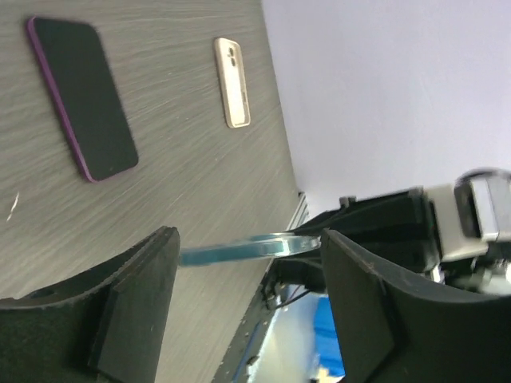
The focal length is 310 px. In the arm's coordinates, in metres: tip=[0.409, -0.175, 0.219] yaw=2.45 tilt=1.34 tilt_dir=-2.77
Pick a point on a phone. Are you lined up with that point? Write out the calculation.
Phone: at (68, 49)
Spot straight below the gripper: (7, 234)
Error right in the image ≈ 0.026 m
Error up in the image ≈ 0.164 m
Image right, in the arm's axes = (cos(yaw), sin(yaw)) = (cos(2.45), sin(2.45)) = (-0.770, 0.638)
Image up, in the arm's axes = (-sin(yaw), cos(yaw)) = (-0.638, -0.770)
Move = error right * image right + error up * image up = 0.026 * (-0.770, 0.638) + 0.164 * (-0.638, -0.770) = (-0.125, -0.110) m
Goal = tip + move = (0.409, -0.175) + (-0.125, -0.110) = (0.284, -0.285) m
Distance to move = sqrt((-0.125)^2 + (-0.110)^2) = 0.167 m
Lined up (within 0.02 m)? 0.167 >= 0.02, so no
